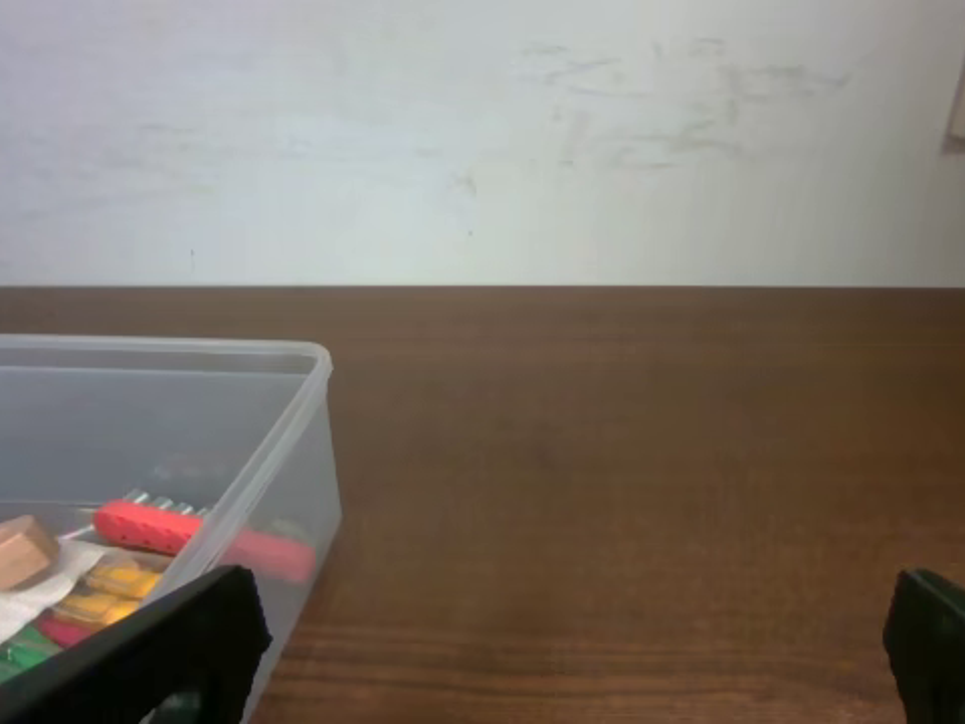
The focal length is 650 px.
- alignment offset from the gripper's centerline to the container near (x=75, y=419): Left: 25.1 cm / down: 9.3 cm.
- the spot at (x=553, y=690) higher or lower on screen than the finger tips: Lower.
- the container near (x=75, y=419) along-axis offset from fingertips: 21.3 cm.
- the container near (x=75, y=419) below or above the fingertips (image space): Above.
